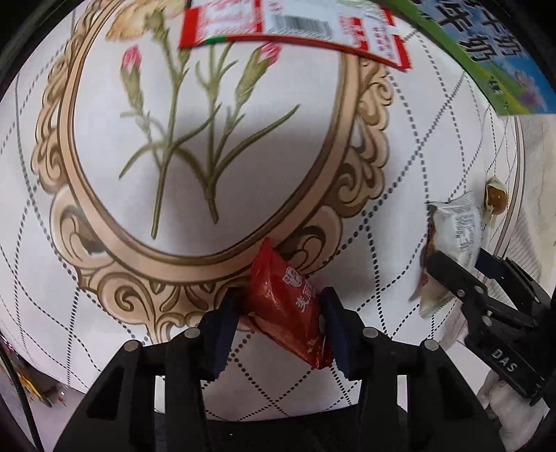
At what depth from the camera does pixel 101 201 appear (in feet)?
0.210

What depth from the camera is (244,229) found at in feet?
0.285

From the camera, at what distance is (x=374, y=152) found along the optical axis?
0.284ft

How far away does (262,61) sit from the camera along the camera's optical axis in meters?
0.066

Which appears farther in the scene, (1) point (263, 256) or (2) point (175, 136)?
(1) point (263, 256)

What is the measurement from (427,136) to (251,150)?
0.317ft

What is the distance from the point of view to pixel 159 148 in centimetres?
6.6

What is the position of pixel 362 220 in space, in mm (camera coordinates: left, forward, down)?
(-41, 98, -7)

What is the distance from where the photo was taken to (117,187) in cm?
6.4

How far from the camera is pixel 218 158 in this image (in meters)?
0.075

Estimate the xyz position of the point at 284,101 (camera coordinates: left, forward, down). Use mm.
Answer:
(-2, 72, -52)

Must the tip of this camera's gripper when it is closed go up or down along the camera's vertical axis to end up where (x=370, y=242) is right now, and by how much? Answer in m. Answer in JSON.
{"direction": "up", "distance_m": 0.031}

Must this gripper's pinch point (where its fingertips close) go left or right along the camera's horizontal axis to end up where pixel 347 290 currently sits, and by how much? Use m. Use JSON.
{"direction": "right", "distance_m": 0.038}

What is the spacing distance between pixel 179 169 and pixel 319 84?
0.220 ft

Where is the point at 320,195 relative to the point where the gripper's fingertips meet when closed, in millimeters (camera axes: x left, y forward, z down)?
(-18, -41, -52)

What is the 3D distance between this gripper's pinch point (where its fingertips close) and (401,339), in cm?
10.9

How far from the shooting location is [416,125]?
0.086 meters

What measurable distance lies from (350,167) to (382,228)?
0.037 meters

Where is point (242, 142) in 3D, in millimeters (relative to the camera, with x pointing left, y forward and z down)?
(13, 75, -35)

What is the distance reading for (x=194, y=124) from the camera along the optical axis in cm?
6.7

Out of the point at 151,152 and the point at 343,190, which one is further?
the point at 343,190

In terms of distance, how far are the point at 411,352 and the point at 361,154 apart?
8.7cm

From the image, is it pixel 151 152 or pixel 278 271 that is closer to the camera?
pixel 151 152

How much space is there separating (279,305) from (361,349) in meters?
0.038

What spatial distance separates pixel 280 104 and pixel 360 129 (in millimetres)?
37
